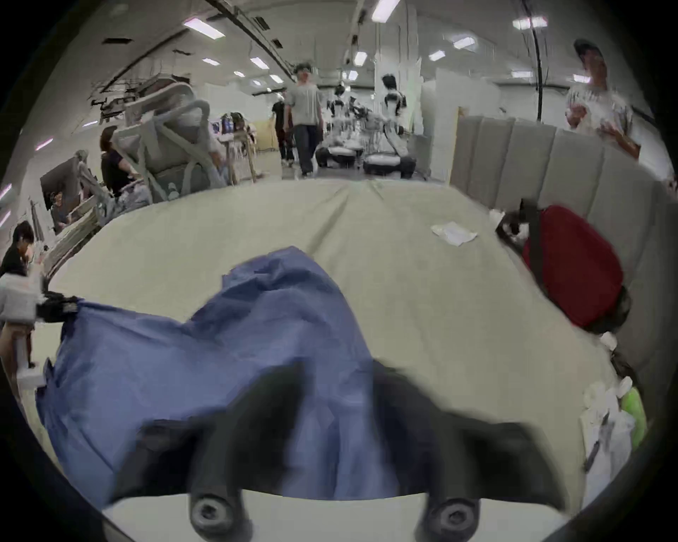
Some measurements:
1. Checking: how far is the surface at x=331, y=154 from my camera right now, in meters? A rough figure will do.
3.02 m, roughly.
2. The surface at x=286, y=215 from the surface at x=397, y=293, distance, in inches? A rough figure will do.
Around 13 in, point to point.
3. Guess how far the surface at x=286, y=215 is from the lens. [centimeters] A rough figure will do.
47 cm.
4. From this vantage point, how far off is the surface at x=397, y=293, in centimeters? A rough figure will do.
Depth: 27 cm.
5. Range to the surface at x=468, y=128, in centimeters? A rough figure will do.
Approximately 54 cm.
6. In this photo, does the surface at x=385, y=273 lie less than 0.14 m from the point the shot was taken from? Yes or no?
no
